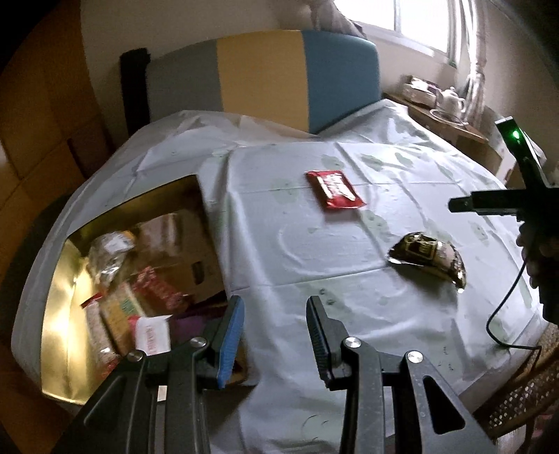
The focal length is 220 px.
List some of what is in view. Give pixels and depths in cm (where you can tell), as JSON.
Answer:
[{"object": "gold-lined box", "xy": [66, 289]}, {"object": "red snack packet", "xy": [334, 190], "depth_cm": 31.3}, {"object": "wicker chair", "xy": [524, 391]}]

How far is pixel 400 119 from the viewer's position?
67.9 cm

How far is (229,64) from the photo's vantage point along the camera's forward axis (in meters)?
0.669

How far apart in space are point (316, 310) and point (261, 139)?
0.803m

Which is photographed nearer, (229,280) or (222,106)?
(229,280)

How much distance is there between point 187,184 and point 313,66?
0.841 metres

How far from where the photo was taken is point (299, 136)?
2.763 ft

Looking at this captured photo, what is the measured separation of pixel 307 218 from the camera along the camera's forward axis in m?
0.293

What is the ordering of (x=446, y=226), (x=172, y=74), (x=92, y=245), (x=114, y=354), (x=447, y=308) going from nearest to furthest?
(x=114, y=354) < (x=447, y=308) < (x=92, y=245) < (x=446, y=226) < (x=172, y=74)

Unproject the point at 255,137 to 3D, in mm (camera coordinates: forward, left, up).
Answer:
(770, 72, 416)

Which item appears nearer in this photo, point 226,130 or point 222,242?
point 222,242

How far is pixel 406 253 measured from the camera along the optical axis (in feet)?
0.750

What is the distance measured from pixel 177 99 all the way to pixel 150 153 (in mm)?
521

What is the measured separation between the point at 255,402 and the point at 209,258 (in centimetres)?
15.6

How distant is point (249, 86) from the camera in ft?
2.423

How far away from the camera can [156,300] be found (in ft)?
0.654

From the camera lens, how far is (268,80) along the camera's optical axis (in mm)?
725

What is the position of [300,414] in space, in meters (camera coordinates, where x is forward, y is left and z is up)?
(0.141, -0.023, -0.147)
